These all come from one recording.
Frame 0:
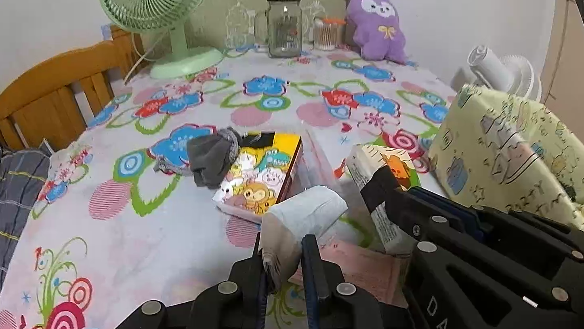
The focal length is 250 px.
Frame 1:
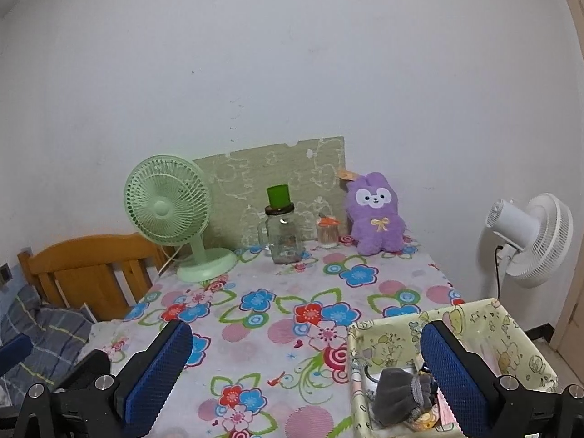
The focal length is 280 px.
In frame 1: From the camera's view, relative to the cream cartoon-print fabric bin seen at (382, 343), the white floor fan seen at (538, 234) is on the right.
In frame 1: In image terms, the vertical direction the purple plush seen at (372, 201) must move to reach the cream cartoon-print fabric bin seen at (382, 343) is down.
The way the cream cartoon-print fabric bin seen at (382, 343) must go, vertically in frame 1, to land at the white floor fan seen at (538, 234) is up.
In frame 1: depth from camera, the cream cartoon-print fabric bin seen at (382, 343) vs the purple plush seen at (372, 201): closer
